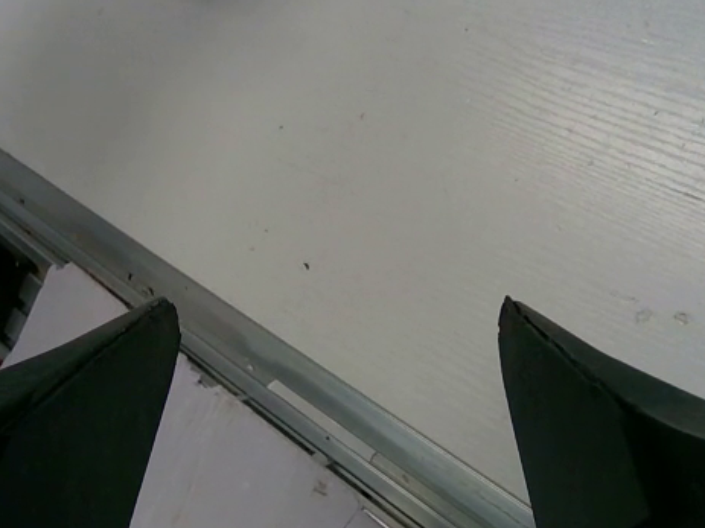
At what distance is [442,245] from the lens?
11.90 inches

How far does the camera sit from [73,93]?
45.4 cm

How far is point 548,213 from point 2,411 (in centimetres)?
24.6

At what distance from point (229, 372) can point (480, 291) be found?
0.163m

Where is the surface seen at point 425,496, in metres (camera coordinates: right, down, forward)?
(0.036, 0.114, 0.295)

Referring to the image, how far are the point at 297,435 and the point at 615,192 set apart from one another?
0.689ft

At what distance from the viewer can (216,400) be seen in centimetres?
35.3

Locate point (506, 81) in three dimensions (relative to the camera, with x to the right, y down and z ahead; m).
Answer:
(0.077, -0.092, 0.294)

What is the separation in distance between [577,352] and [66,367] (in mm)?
88

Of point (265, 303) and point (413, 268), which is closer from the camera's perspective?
point (413, 268)

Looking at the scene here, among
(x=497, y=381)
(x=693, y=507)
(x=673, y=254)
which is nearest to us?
(x=693, y=507)

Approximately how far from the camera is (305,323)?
1.104 ft

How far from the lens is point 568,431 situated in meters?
0.101

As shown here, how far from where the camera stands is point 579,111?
27.6 centimetres

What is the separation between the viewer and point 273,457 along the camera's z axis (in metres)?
0.331

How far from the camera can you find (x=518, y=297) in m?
0.281

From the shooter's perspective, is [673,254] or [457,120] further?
[457,120]

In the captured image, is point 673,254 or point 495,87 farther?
point 495,87

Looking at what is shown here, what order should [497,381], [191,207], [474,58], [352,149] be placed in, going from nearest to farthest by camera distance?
[497,381] → [474,58] → [352,149] → [191,207]

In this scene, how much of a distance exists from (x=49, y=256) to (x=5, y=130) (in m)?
0.131

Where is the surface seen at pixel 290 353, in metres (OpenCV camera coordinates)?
(-0.035, 0.051, 0.341)

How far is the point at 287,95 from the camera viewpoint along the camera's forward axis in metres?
0.358

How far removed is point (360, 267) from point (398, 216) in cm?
3.4
